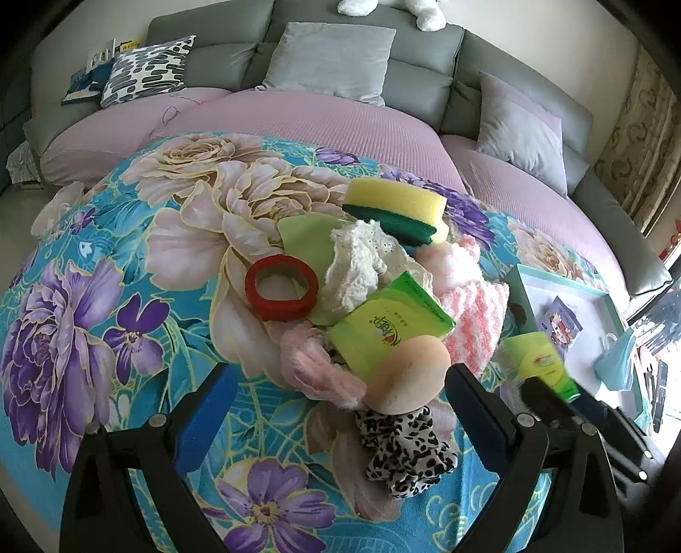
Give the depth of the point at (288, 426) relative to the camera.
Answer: 14.9 centimetres
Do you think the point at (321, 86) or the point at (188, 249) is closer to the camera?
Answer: the point at (188, 249)
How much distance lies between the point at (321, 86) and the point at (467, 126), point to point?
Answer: 54.3 centimetres
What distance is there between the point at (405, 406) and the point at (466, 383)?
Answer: 4.7 centimetres
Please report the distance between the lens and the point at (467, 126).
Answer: 73.9 centimetres
